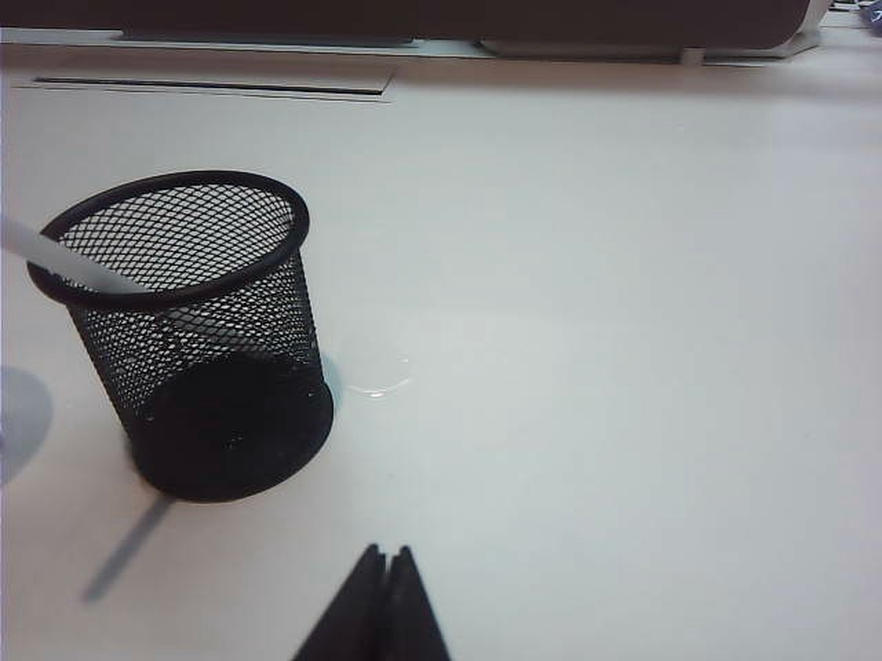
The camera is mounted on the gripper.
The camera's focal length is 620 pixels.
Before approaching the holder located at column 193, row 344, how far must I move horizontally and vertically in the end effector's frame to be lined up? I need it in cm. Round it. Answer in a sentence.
To line the gripper up with the holder located at column 193, row 344 in its own frame, it should move 8 centimeters left and 3 centimeters down.
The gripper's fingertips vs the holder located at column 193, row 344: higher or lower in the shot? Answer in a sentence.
In the shot, the gripper's fingertips appear lower than the holder located at column 193, row 344.
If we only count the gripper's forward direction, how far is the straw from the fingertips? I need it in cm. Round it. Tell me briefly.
9 centimeters along the approach axis.
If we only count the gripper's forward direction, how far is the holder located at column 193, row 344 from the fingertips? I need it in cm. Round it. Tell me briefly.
11 centimeters along the approach axis.
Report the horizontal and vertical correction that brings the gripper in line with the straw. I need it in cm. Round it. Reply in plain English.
Needs 10 centimeters left and 1 centimeter up to point at the straw.
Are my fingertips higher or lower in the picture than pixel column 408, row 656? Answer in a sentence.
In the picture, the fingertips appear higher than pixel column 408, row 656.
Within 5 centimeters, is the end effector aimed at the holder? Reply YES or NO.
NO
